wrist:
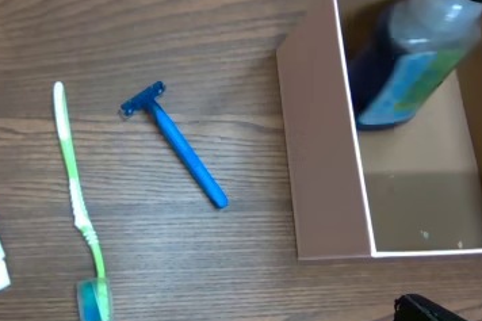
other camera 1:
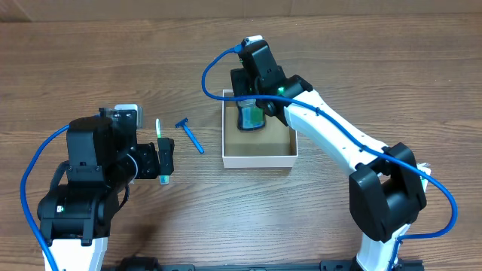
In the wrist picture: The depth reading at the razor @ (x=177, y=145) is 344 mm.
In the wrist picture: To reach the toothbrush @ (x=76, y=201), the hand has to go left.
